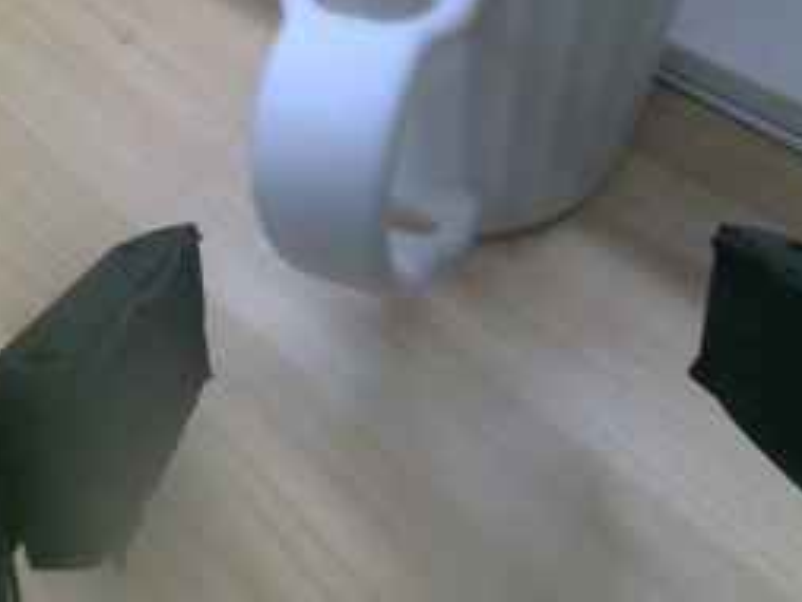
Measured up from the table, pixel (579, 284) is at 0.0 cm.
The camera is 15.0 cm above the table.
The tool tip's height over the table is 5.2 cm.
